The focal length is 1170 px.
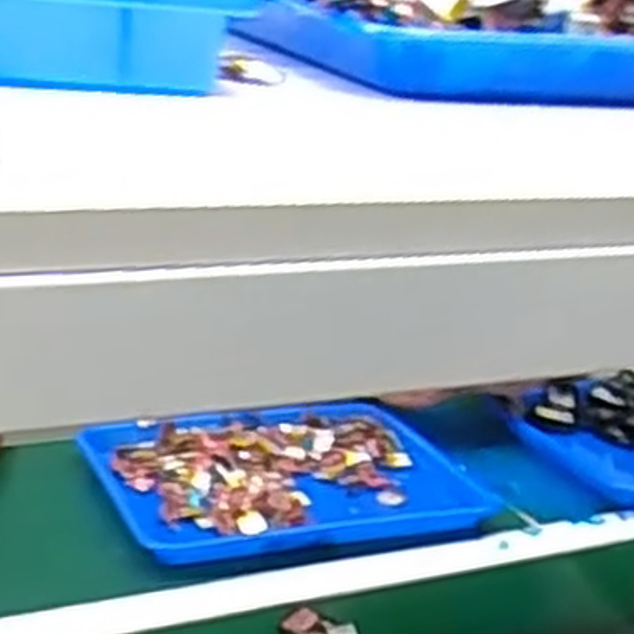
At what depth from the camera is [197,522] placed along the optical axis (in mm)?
961

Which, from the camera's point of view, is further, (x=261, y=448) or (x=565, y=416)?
(x=565, y=416)

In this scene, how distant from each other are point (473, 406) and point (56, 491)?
449 millimetres

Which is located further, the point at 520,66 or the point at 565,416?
the point at 565,416

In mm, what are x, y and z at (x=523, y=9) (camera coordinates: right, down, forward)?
(88, -130, 530)

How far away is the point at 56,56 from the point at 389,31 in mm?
139

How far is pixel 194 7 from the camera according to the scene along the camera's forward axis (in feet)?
1.457

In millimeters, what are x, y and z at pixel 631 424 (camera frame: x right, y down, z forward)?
(321, 112, 1225)

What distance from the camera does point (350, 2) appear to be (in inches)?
20.91

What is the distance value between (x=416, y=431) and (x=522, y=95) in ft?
2.221

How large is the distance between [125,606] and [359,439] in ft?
1.130

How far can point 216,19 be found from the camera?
17.72 inches

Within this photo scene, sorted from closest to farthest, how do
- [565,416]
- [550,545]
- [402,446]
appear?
1. [550,545]
2. [402,446]
3. [565,416]

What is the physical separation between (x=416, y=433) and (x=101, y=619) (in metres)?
0.429

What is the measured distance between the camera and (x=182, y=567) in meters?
0.904

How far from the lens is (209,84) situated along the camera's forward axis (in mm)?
464

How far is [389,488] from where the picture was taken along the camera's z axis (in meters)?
1.065

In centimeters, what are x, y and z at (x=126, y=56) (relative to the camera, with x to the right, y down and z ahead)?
(-7.1, -9.6, 44.4)

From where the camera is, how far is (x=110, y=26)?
1.435 feet

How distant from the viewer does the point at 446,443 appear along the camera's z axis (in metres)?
1.162

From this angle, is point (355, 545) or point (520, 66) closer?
point (520, 66)

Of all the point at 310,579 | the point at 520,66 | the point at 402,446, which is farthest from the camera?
the point at 402,446

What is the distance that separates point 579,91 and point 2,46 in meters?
0.242
